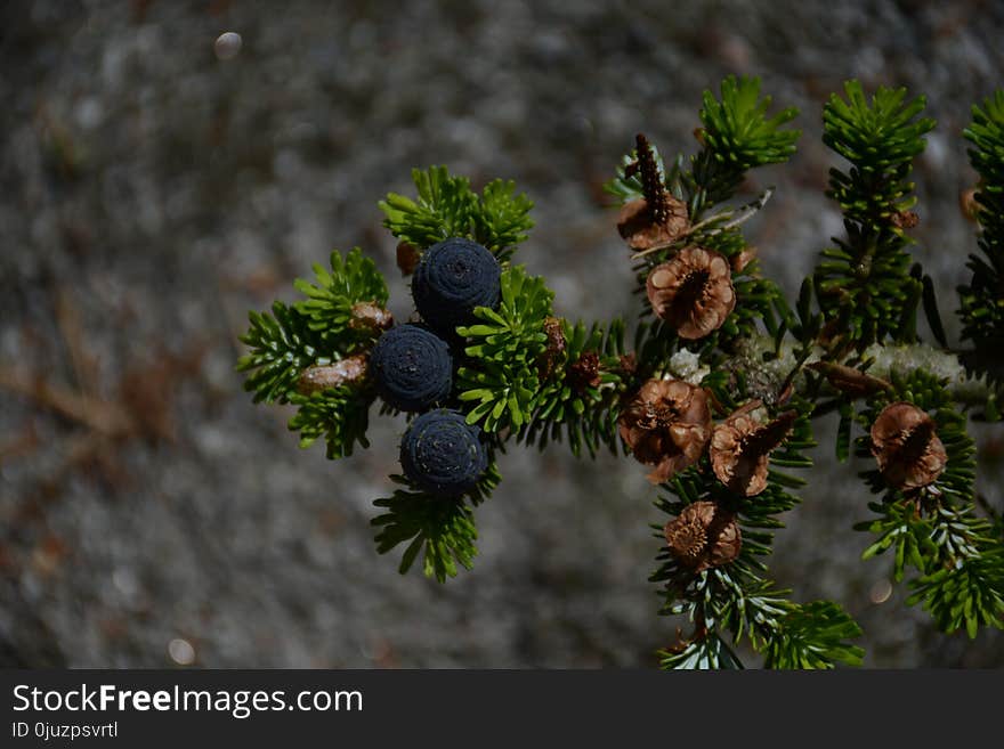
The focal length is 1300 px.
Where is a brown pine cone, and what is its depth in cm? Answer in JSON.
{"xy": [666, 426], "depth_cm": 39.6}
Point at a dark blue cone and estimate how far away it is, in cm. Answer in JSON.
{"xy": [455, 283], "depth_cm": 38.3}
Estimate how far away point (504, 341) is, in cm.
38.4
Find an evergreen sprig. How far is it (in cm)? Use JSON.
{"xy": [872, 218], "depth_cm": 41.8}
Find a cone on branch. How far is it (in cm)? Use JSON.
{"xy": [652, 206], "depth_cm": 41.3}
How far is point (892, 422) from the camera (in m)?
0.400
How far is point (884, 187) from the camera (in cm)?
41.5
